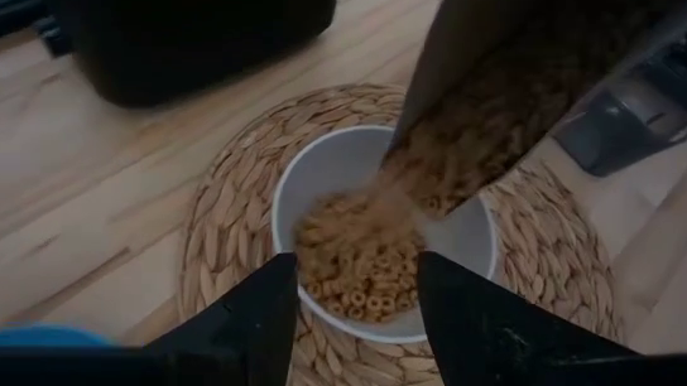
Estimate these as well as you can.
Q1. Which one is more distant from the lens: the surface at [411, 9] or the surface at [107, 68]?
A1. surface at [411, 9]

Q2. Farther one, the surface at [580, 218] or the surface at [200, 275]?
A2. surface at [580, 218]

Q3. Can you tell how far the surface at [341, 193] is from the camera in cm? Leave out the unit.
A3. 32.2

Q4. Can you tell how far the surface at [95, 100] is from the camera in cm? Leave out the unit.
A4. 34.7

Q5. From the camera's point of view, is the surface at [75, 194] more than 20 centimeters away?
A5. Yes

